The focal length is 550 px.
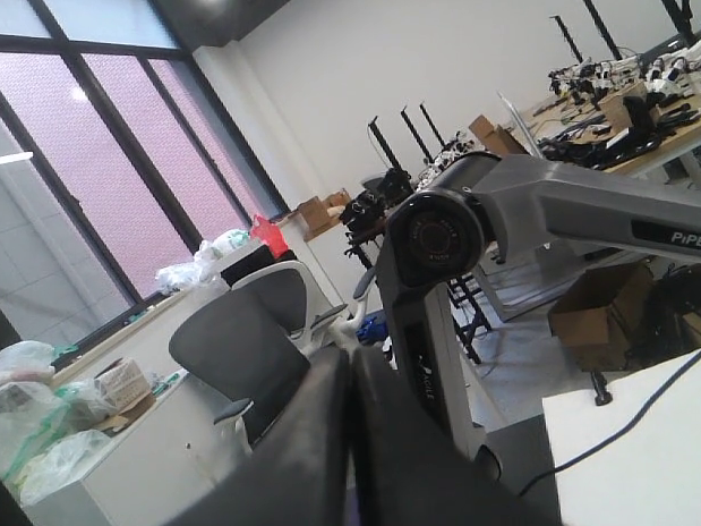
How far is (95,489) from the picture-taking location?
174.1 cm

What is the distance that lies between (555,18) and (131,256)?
337.6 centimetres

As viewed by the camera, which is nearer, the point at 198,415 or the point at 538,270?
the point at 198,415

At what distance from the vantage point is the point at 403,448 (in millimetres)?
80

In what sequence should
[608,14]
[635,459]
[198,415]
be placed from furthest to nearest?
1. [608,14]
2. [198,415]
3. [635,459]

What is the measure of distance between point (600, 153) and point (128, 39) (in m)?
3.75

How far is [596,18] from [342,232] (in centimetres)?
245.7

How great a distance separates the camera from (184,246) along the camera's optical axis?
3.64 meters

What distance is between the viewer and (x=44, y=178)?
9.653 ft

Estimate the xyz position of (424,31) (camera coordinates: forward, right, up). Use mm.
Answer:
(4598, 618, 1944)

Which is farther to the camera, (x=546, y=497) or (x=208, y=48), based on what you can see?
(x=208, y=48)

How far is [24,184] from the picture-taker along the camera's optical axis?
2.82 meters

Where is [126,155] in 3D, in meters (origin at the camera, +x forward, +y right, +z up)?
(3.561, -1.445, 0.690)

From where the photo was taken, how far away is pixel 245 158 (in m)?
4.98

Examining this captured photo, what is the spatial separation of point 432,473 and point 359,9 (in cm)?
518.7

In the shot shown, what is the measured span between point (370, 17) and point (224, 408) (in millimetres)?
3720

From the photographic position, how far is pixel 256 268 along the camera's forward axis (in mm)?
3289

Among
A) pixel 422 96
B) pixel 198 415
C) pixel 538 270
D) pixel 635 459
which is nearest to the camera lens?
pixel 635 459

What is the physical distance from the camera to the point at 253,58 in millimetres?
5290

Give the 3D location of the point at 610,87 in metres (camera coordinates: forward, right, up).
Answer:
(2.728, 1.282, 0.863)

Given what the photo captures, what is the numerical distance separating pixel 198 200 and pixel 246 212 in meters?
0.53

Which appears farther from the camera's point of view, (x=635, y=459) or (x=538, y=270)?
(x=538, y=270)

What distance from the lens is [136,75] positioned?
407.8 cm
